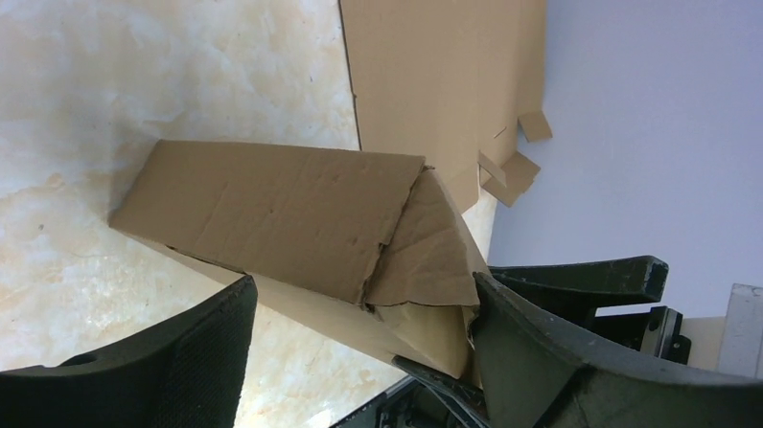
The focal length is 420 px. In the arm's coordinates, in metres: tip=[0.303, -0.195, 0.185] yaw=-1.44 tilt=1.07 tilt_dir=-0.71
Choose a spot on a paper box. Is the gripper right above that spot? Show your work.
Paper box: pixel (335, 222)
Going straight down, the gripper lands at: (363, 283)
Error right in the picture ~ 0.004 m
Error up in the picture ~ 0.020 m
Picture right, in the arm's axes = (cos(yaw), sin(yaw)) = (cos(-1.44), sin(-1.44)) = (0.130, -0.991)
Picture up, in the arm's axes = (-sin(yaw), cos(yaw)) = (0.991, 0.130)
Move = error right * picture right + error up * picture up = 0.004 * (0.130, -0.991) + 0.020 * (0.991, 0.130) = (0.020, -0.001) m
Goal = tip + move = (0.303, -0.195) + (0.020, -0.001) = (0.323, -0.196) m
Distance to move = sqrt(0.020**2 + (-0.001)**2) = 0.02002 m
Lined up (within 0.02 m)? 0.02002 >= 0.02, so no
